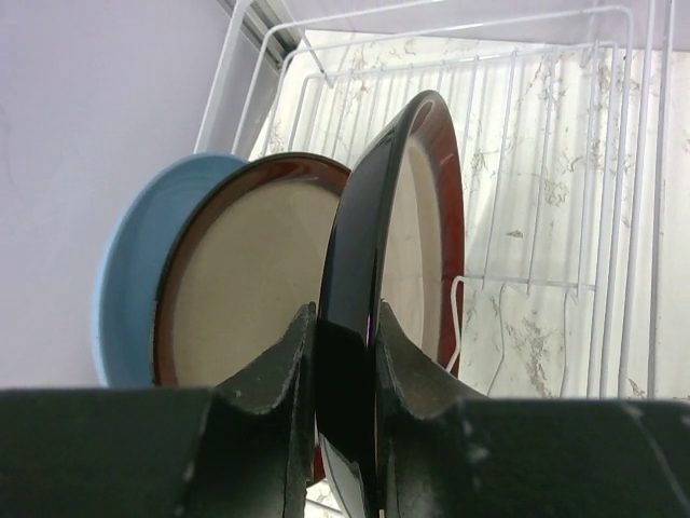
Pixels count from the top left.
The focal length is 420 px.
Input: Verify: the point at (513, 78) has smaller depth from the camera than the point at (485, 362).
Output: No
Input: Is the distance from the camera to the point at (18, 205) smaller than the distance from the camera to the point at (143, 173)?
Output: Yes
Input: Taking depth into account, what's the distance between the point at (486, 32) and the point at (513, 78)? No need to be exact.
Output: 49 millimeters
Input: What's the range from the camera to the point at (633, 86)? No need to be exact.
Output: 325 millimeters
